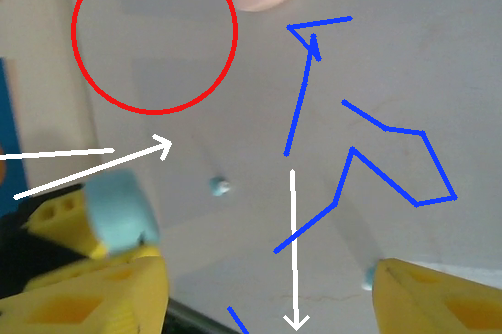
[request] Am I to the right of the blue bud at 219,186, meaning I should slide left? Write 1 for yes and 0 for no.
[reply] 1
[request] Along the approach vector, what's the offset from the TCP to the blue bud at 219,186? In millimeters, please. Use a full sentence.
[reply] Along the tool axis, the blue bud at 219,186 sits beyond the tool tip by 254 mm.
